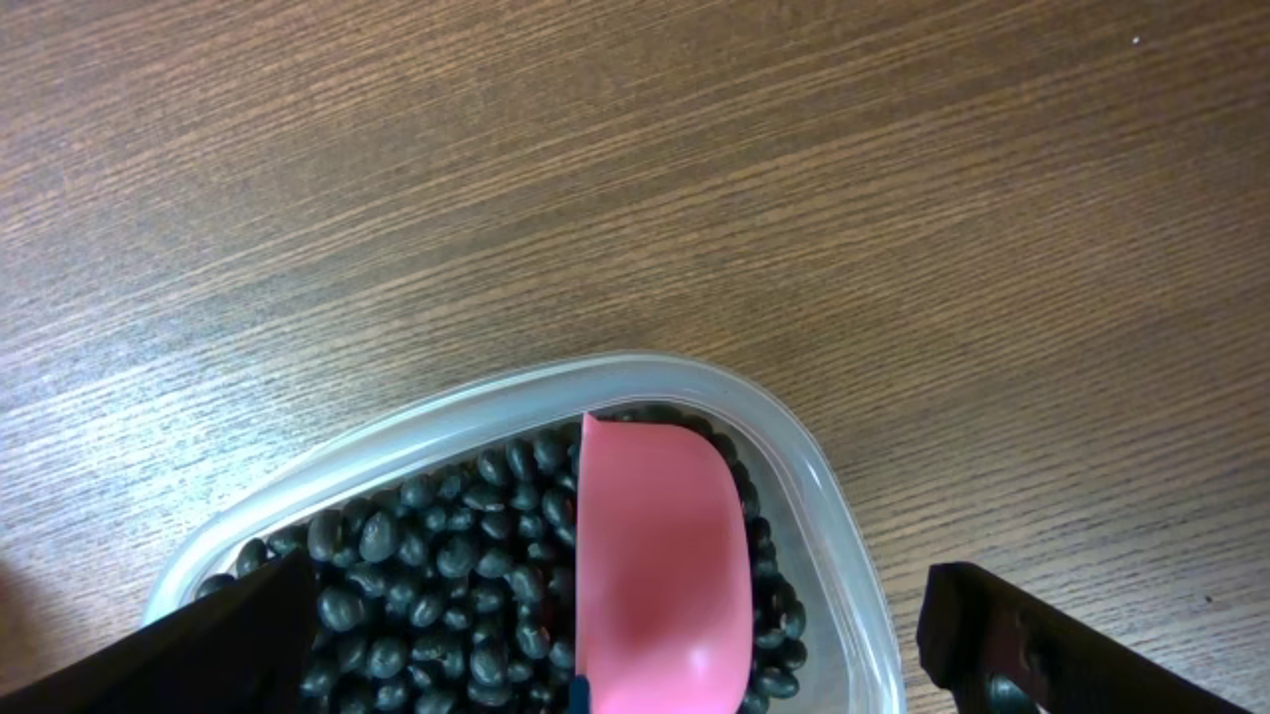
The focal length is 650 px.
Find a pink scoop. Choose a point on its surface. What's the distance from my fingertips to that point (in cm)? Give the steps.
Where the fingertips would meet: at (627, 591), depth ≈ 9.5 cm
Pink scoop: at (663, 556), depth ≈ 13.1 cm
Ahead = object depth - fingertip depth = 13.1 - 9.5 = 3.6 cm
Right of the fingertips ≈ 0.7 cm
Down from the fingertips ≈ 0.6 cm
Distance = √(ahead² + right² + down²) = √(3.6² + 0.7² + 0.6²) = 3.7 cm
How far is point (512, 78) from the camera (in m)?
0.210
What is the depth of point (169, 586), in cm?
13.8
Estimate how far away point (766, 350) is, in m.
0.204
